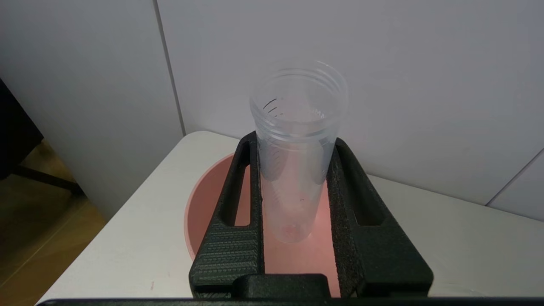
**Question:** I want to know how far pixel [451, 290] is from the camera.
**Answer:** Approximately 9.9 inches.

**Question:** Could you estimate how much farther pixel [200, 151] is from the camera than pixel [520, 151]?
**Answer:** Approximately 4.2 inches.

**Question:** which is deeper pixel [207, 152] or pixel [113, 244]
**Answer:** Pixel [207, 152].

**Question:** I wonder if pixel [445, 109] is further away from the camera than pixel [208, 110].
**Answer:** No.

